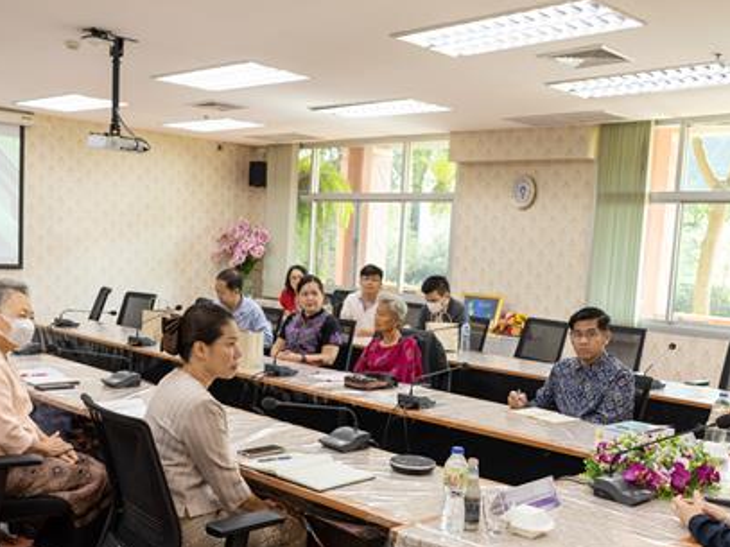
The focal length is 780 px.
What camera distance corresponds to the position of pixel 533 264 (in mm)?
8113

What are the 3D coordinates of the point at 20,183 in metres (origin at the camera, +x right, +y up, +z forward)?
(-3.74, 0.97, 8.47)

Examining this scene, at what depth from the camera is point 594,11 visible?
13.5 ft

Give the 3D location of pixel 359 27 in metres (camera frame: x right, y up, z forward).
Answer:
(-0.03, 1.39, 4.56)

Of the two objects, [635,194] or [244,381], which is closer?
[244,381]

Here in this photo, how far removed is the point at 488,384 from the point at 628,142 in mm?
3124

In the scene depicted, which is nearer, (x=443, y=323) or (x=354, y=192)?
(x=443, y=323)

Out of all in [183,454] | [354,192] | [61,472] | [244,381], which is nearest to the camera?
[183,454]

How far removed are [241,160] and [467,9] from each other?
273 inches

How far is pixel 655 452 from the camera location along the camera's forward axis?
257cm

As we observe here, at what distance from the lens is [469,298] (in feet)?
27.8

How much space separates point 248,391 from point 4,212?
16.5 ft

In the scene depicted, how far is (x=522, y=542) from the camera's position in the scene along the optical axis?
6.72 ft

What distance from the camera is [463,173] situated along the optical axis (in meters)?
8.72

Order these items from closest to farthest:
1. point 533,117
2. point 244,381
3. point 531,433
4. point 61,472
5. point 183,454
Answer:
point 183,454 < point 61,472 < point 531,433 < point 244,381 < point 533,117

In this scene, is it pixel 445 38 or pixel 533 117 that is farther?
pixel 533 117

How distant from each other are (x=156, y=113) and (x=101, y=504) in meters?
5.73

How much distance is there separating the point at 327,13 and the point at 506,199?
14.5 feet

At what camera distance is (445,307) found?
260 inches

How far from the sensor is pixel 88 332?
6248 millimetres

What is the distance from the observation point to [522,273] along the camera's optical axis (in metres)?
8.20

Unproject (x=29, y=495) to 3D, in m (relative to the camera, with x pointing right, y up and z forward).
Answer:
(-1.25, -0.83, 2.84)

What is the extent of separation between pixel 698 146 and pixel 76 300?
22.3 feet
